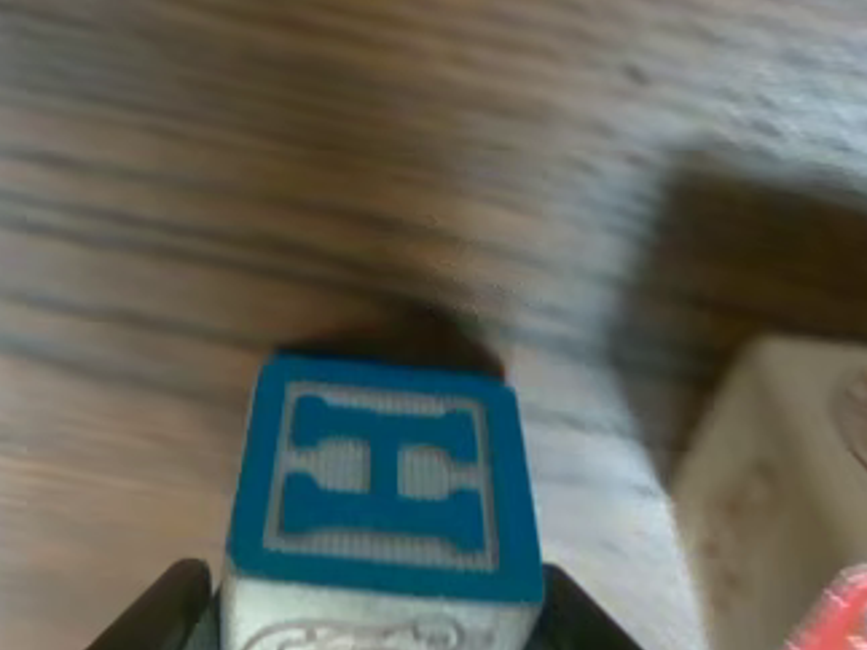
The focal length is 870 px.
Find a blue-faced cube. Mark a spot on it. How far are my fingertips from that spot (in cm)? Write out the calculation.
Where the fingertips would meet: pixel (360, 606), depth ≈ 9.5 cm
Blue-faced cube: pixel (385, 568), depth ≈ 8.2 cm
Ahead = object depth − fingertip depth = 8.2 − 9.5 = -1.3 cm
Right of the fingertips ≈ 0.2 cm
Down from the fingertips ≈ -0.8 cm
Total distance = √(ahead² + right² + down²) = √((-1.3)² + 0.2² + (-0.8)²) = 1.5 cm
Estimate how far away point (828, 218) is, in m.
0.088
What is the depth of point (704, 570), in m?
0.102
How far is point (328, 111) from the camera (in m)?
0.083
